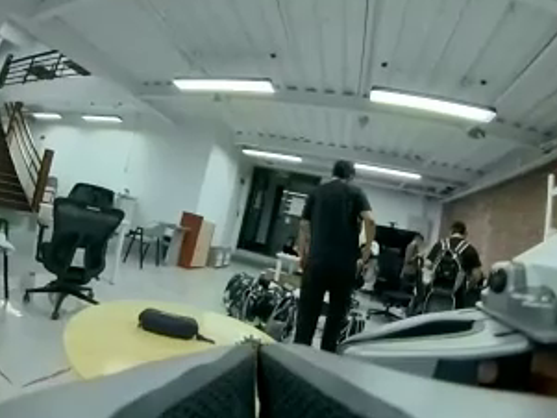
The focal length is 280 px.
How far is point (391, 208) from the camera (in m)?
4.966
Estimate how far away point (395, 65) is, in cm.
241.3
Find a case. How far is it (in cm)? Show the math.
Pixel: (169, 326)
Endpoints: (138, 317), (198, 331)
Size in pixels = √((198 − 138)² + (331 − 317)²) = 62 px
True size ≈ 16.1 cm
Depth = focal length × true size / size in pixels = 280 × 16.1 / 62 = 72.7 cm
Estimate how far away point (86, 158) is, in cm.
496.5
